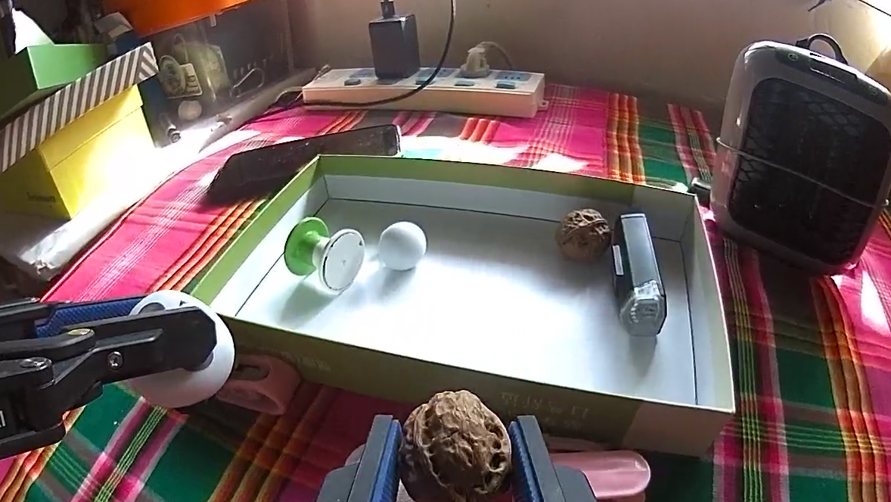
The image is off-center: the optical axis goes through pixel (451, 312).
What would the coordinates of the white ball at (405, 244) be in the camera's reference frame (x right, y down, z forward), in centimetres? -2.3, -3.5, 23.9
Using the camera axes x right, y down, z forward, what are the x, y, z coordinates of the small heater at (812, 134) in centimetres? 20.0, -9.8, 18.5
